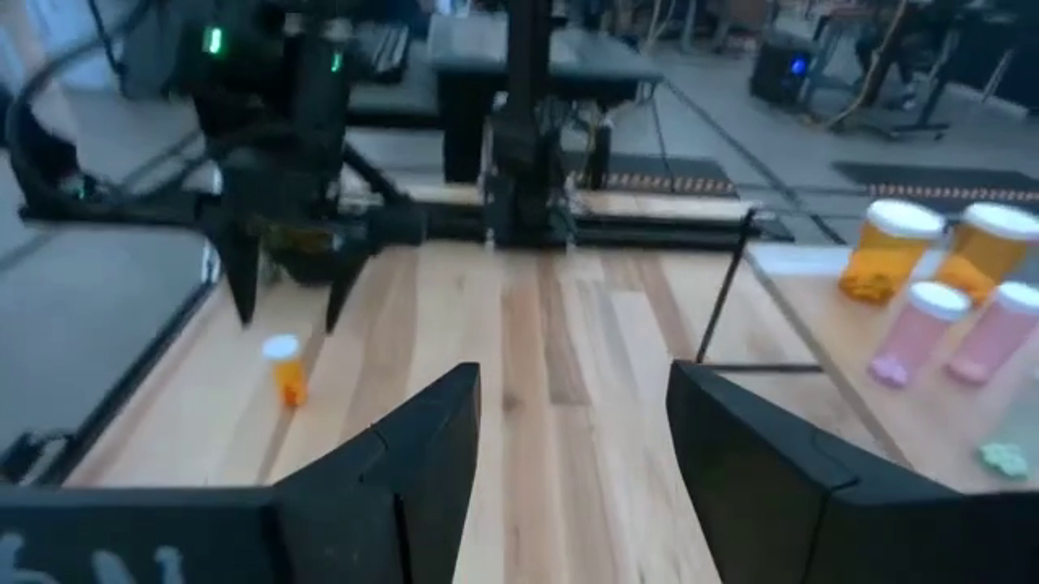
Which is it for the white-capped pink bottle at (935, 307) to reach the small orange bottle at (283, 351): farther from the camera, or closer to it?
(a) closer
(b) farther
b
Looking at this image, is the small orange bottle at (283, 351) placed to the right or the left of the white cap at (900, 218)?
(a) right
(b) left
b
To place the white-capped pink bottle at (935, 307) at the small orange bottle at (283, 351), which direction across the image would it travel, left or right?
(a) right
(b) left
b
Compared to the small orange bottle at (283, 351), which way vertically is the white cap at (900, 218) in the image, down or up?
(a) down
(b) up
b
To get to the white cap at (900, 218), does the white-capped pink bottle at (935, 307) need to travel up or down in the frame?
(a) up
(b) down
a
